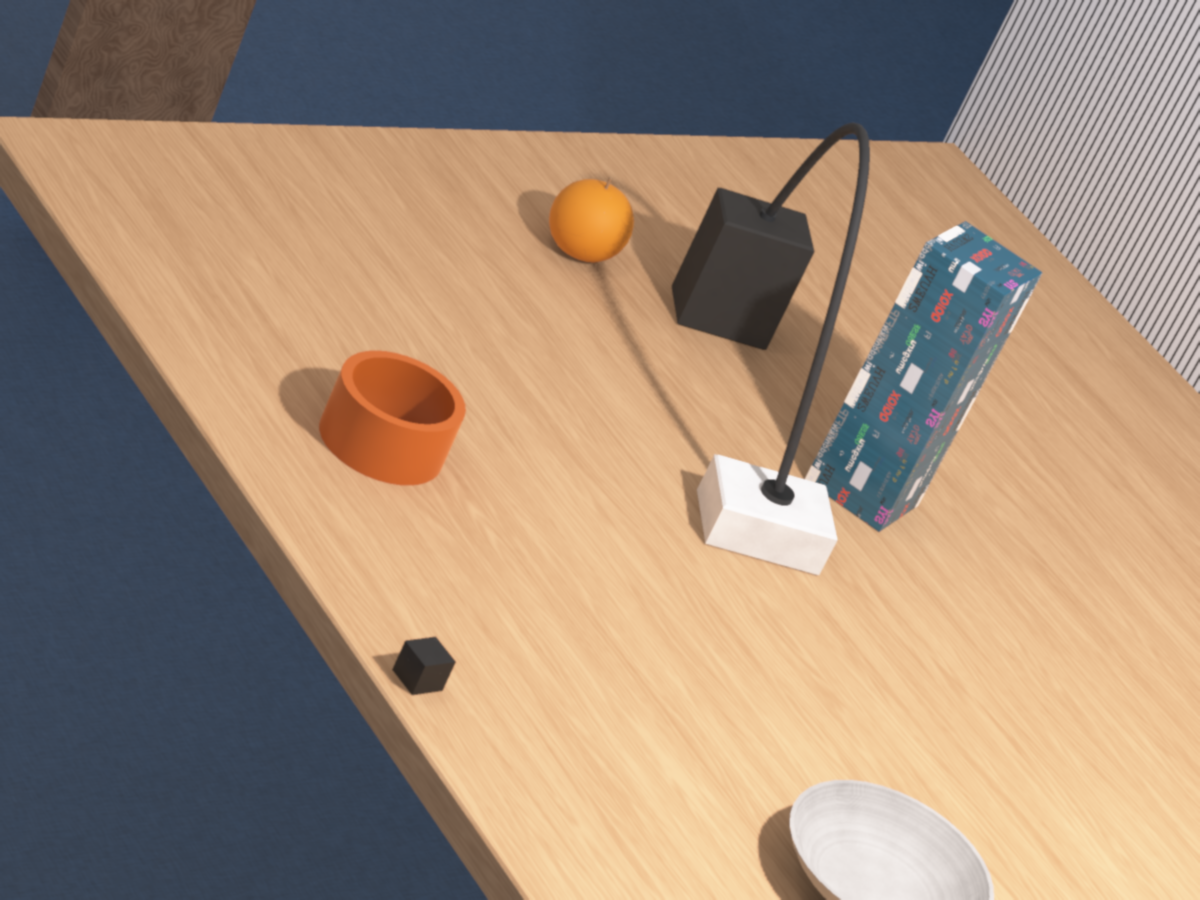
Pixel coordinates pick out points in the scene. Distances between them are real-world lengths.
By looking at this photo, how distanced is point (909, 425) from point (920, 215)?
0.54 metres

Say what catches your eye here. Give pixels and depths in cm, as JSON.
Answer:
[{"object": "cube", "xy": [423, 665], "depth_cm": 221.8}]

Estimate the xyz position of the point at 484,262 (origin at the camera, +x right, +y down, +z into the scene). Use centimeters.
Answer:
(-9.0, -14.6, 271.6)

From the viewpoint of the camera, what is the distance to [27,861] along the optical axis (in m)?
3.27

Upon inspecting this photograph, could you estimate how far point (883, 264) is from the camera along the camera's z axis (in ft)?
9.76

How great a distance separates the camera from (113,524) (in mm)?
3753

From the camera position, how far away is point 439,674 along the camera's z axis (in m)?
2.23

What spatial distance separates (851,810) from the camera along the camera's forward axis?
7.483ft

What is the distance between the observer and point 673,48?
526.3 centimetres

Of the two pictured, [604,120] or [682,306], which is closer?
[682,306]

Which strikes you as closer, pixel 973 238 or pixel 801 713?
pixel 801 713

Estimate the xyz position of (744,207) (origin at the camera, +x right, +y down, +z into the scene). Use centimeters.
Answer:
(11.3, -19.0, 273.2)

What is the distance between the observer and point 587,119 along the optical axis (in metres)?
4.96

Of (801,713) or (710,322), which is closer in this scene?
(801,713)

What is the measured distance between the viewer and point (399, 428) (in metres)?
2.39

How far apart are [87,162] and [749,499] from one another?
1.842ft

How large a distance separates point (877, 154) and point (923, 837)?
1.01 metres

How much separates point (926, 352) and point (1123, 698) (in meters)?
0.29
